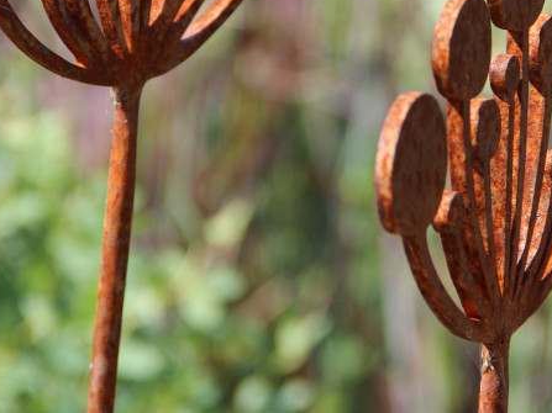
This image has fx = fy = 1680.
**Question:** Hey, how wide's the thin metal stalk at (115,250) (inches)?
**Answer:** 0.4 inches

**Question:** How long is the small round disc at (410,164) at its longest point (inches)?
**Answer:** 2.3 inches

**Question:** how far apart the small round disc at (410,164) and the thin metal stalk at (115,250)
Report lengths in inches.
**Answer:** 6.1 inches

